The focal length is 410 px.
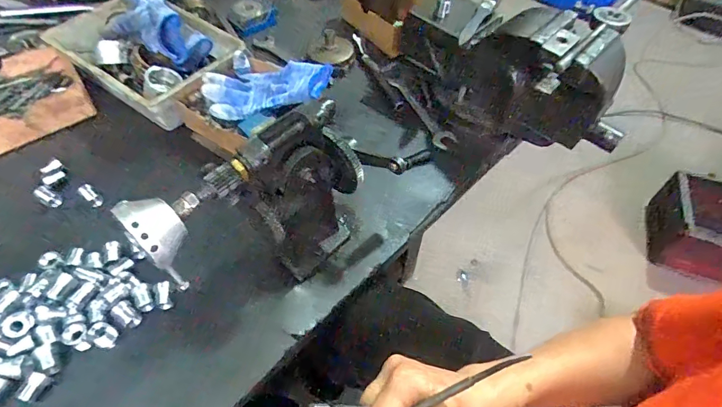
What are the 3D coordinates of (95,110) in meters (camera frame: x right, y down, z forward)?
(-0.372, -0.130, 0.580)

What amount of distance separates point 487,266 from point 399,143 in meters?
0.669

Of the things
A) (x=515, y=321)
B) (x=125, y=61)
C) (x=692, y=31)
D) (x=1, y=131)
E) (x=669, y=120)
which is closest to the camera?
(x=1, y=131)

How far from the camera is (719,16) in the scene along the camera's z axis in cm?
205.0

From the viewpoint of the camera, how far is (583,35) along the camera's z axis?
1.634 ft

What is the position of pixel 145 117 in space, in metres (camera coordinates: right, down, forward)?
(-0.302, -0.120, 0.581)

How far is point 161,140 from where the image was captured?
0.590 meters

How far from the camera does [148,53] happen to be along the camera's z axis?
0.607m

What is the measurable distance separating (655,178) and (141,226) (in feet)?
5.870

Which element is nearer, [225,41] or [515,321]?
[225,41]

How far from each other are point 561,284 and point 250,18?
0.972 m

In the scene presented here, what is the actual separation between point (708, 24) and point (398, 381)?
2.639m

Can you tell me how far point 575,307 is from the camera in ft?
3.558

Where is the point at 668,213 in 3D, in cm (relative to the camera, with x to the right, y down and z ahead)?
(85.4, 2.9, 115.2)

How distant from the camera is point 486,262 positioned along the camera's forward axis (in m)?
1.152

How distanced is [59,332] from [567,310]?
3.581 feet

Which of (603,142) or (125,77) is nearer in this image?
(603,142)

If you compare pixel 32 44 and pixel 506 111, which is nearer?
pixel 506 111

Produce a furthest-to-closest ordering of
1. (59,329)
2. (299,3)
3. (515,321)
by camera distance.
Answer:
(515,321)
(299,3)
(59,329)

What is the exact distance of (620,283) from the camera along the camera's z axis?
1.147 metres

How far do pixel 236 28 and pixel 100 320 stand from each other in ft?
1.751

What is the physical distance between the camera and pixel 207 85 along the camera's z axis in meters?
0.558

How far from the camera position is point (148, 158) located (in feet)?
1.956
